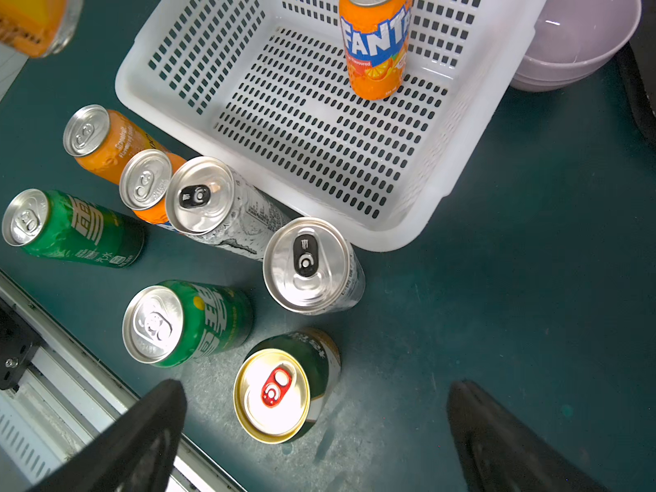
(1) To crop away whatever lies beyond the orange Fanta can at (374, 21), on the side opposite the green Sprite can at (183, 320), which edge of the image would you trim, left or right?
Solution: right
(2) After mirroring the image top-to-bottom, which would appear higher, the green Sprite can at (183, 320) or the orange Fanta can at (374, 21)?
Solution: the green Sprite can
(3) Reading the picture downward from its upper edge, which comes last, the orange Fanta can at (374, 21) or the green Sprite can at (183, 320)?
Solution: the green Sprite can
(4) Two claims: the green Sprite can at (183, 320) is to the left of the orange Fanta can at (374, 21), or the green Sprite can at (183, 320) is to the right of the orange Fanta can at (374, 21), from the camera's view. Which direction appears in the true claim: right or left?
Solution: left
